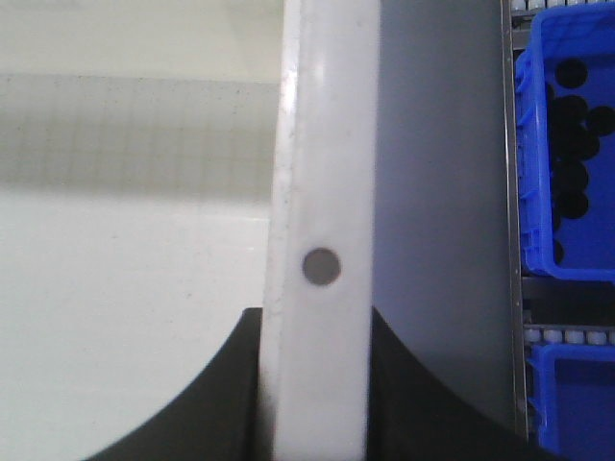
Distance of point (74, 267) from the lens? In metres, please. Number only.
0.314
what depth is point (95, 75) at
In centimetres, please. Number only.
33.0
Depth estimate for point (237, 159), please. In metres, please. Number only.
0.317
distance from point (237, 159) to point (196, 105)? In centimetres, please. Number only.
4.9
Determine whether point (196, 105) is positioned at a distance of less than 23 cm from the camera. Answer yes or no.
No
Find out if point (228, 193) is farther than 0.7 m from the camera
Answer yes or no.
No
